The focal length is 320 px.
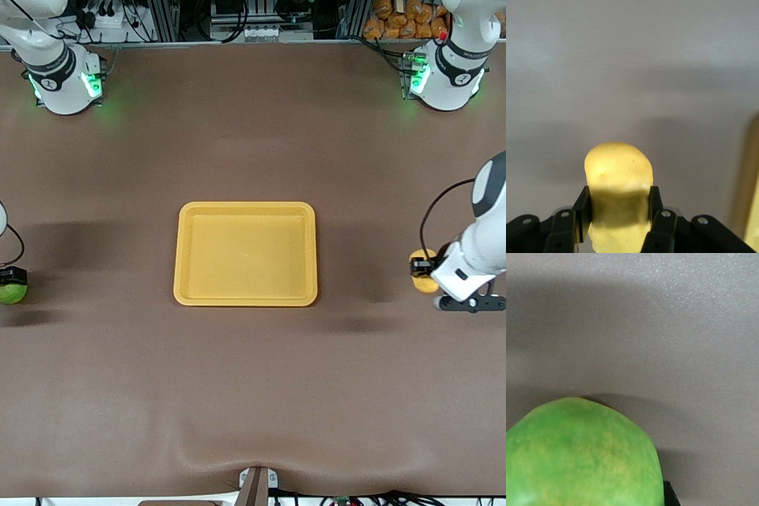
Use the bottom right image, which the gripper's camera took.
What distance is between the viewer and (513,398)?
6.12 inches

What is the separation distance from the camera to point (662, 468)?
172 mm

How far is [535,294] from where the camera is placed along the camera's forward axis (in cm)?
14.3

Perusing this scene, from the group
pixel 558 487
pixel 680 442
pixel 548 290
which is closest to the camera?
pixel 558 487

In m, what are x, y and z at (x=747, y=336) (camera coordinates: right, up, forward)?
(0.053, 0.020, 0.155)

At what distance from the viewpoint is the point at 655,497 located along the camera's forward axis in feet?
0.38

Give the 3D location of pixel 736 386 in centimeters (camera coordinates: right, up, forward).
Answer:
(5.0, -0.3, 16.1)

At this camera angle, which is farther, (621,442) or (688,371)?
(688,371)

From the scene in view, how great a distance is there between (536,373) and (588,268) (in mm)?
55

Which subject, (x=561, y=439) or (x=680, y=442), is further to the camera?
(x=680, y=442)

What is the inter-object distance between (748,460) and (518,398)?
121mm

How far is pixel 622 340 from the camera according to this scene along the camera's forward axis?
0.496 ft

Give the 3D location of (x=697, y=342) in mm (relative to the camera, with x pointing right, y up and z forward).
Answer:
(30, 17, 154)

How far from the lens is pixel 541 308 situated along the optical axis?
5.70 inches

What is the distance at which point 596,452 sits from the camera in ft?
0.36

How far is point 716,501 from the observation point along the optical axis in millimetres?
179

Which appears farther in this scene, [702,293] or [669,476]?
[669,476]

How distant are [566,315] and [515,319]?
2.4 centimetres

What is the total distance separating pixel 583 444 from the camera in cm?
10.9

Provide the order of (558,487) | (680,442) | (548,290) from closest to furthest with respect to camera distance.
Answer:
(558,487) < (548,290) < (680,442)

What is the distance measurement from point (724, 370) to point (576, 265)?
0.276 ft

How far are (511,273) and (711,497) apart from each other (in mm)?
151

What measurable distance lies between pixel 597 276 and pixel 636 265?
0.059 feet
